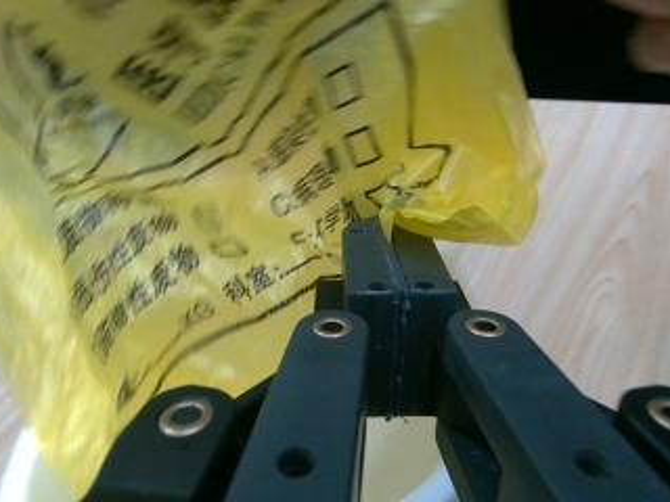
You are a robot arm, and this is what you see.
lens-to-point at x=166, y=442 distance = 2.2 inches.
estimated depth of the point at x=315, y=427 = 2.2 inches.
the point at x=545, y=249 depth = 12.6 inches.
camera depth of the point at x=608, y=118 = 16.1 inches.
the point at x=627, y=151 observed depth = 14.5 inches.
the point at x=610, y=222 z distance from camera = 12.6 inches.
sensor-to-point at x=415, y=383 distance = 3.4 inches.
direct distance the point at x=627, y=151–the point at x=415, y=383 = 14.9 inches.
